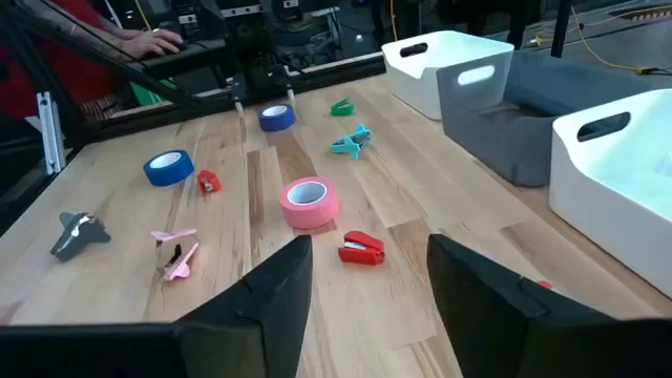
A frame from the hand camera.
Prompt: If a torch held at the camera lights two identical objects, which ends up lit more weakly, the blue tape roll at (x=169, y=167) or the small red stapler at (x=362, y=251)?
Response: the blue tape roll

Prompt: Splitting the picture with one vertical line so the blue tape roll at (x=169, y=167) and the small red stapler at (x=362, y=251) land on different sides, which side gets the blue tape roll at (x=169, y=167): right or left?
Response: left

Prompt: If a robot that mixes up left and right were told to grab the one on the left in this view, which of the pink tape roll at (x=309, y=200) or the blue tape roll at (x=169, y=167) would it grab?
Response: the pink tape roll

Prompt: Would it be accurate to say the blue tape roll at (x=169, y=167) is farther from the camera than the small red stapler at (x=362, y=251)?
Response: yes

